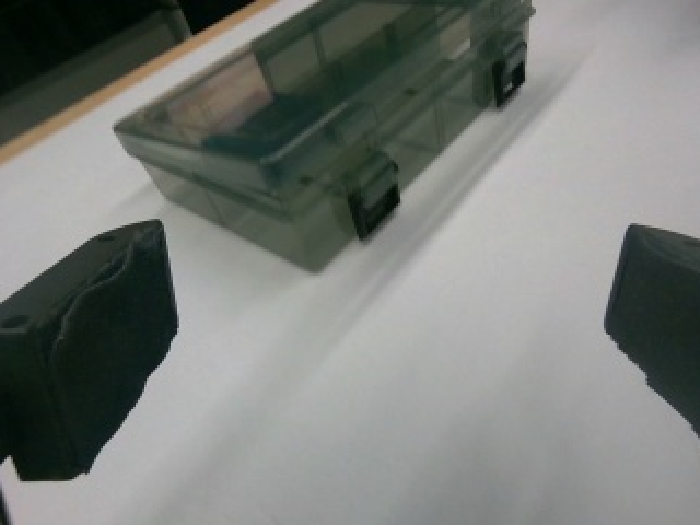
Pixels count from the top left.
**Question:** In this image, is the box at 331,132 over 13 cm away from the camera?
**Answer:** Yes

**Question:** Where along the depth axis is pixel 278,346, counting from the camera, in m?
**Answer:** About 0.180 m

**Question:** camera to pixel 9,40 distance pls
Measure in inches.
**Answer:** About 61.8 in

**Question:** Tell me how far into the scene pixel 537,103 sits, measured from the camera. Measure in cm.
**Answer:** About 25.7 cm

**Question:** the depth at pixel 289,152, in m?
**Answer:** About 0.169 m

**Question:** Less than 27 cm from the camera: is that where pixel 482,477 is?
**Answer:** Yes

